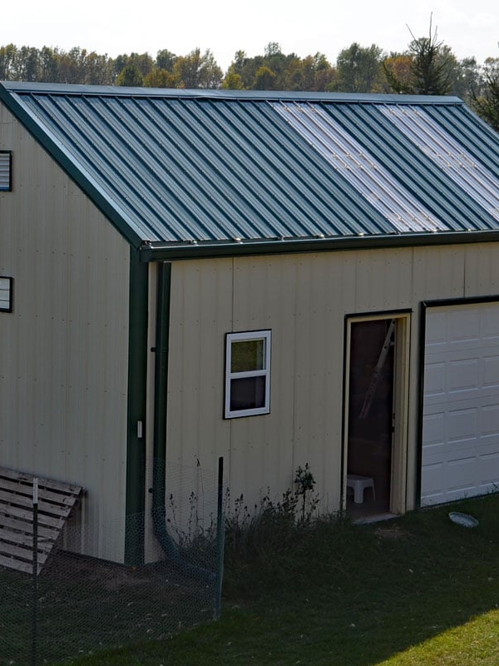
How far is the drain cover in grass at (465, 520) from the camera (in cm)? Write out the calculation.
Endpoints: (448, 514), (478, 524)
Actual size ≈ 39.8 cm
Apparent size = √((478 − 448)² + (524 − 514)²) = 32 px
Focal length ≈ 1280 px
Depth = focal length × actual size / apparent size = 1280 × 39.8 / 32 = 1592.0 cm
